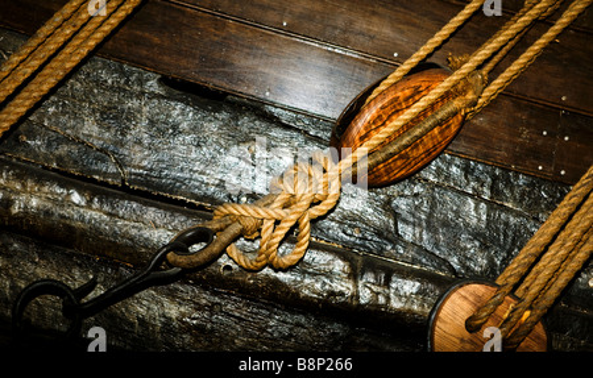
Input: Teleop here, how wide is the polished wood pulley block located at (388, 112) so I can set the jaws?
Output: 0.158 meters.
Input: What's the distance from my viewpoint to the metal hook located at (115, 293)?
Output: 0.544 meters.
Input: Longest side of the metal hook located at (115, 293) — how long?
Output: 0.308 meters.
